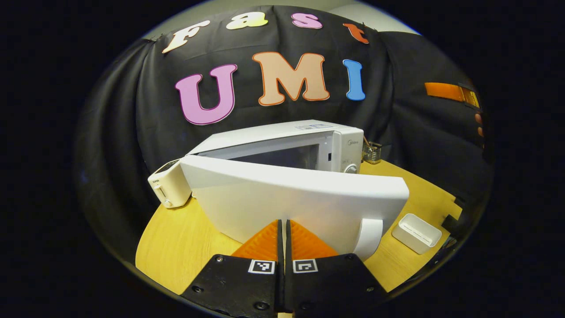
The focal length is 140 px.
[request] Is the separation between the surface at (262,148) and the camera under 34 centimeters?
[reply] yes
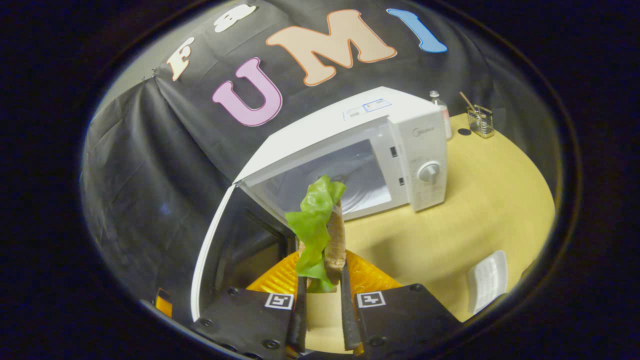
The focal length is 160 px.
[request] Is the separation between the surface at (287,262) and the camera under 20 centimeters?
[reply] yes
